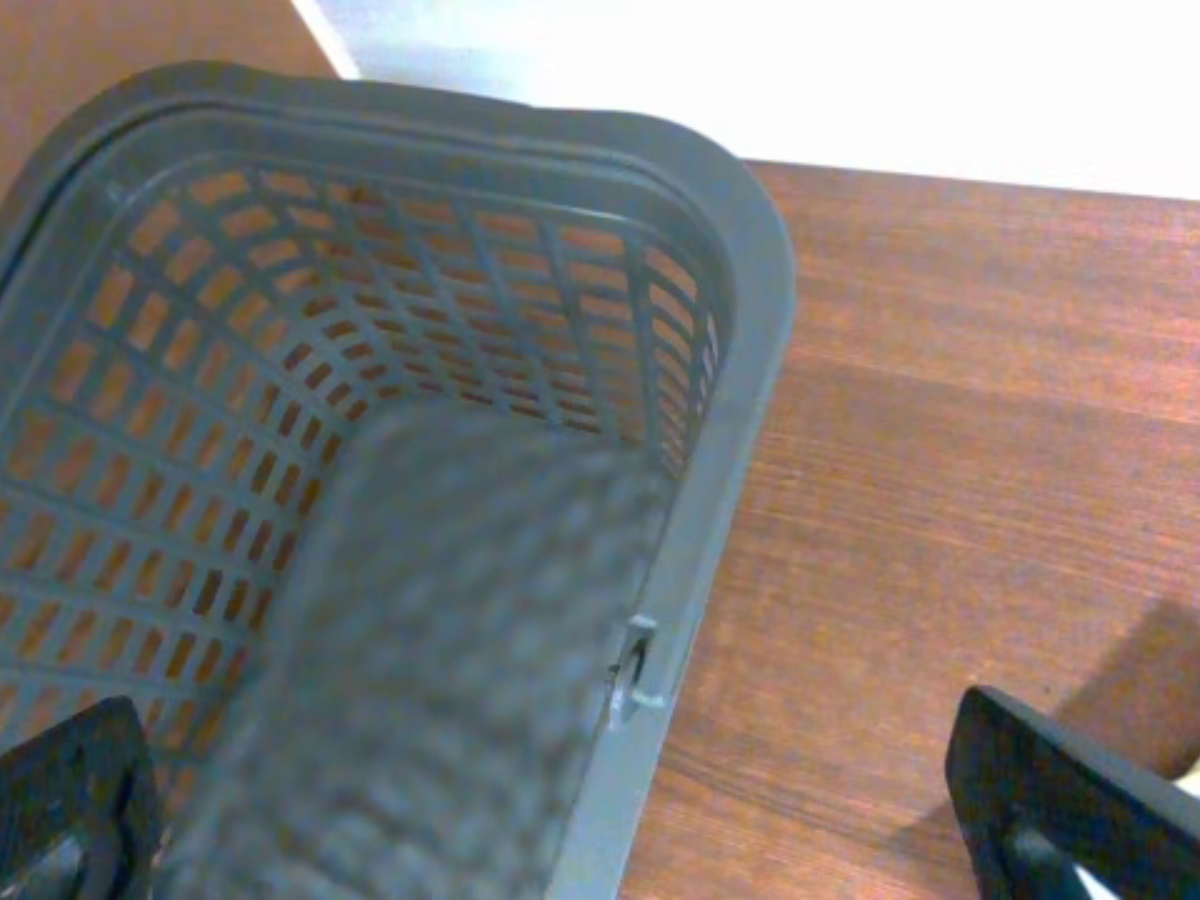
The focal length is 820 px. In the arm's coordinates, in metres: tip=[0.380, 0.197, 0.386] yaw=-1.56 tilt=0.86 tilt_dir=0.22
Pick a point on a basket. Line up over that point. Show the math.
Basket: at (288, 253)
Going straight down, the gripper lands at: (655, 756)
Offset right in the image ≈ -0.193 m
Offset up in the image ≈ 0.247 m
Image right, in the arm's axes = (cos(yaw), sin(yaw)) = (cos(-1.56), sin(-1.56)) = (0.011, -1.000)
Image up, in the arm's axes = (-sin(yaw), cos(yaw)) = (1.000, 0.011)
Move = offset right × image right + offset up × image up = -0.193 × (0.011, -1.000) + 0.247 × (1.000, 0.011) = (0.245, 0.196) m
Target = tip + move = (0.380, 0.197) + (0.245, 0.196) = (0.625, 0.393) m
Distance to move = √(0.245² + 0.196²) = 0.314 m
Lined up before the move (within 0.02 m)? 0.314 ≥ 0.02, so no
